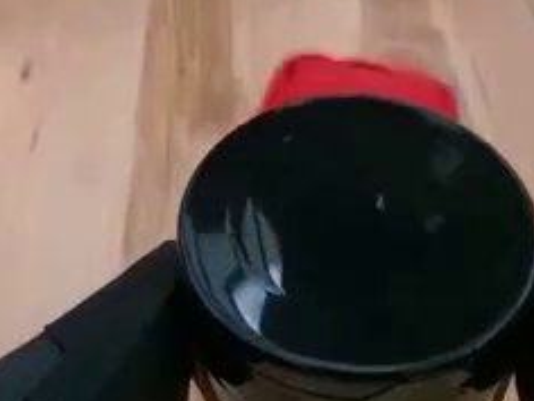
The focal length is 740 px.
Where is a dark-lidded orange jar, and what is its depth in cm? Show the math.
Position in the image: (360, 239)
Endpoints: (193, 319), (517, 319)
Span in the image = 517 - 193 = 324 px
Physical span ≈ 3.6 cm
Depth = focal length * physical span / span in the image = 740 * 3.6 / 324 = 8.2 cm
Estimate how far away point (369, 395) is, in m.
0.076
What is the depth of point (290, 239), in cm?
8.7
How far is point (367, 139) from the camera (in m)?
0.098
